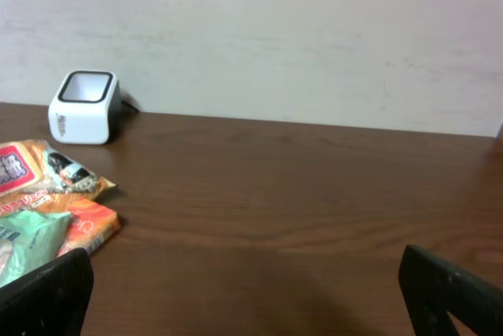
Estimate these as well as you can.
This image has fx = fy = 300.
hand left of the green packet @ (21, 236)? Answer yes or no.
no

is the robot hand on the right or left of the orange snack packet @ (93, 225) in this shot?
right

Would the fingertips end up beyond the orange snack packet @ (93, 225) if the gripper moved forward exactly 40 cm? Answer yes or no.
yes

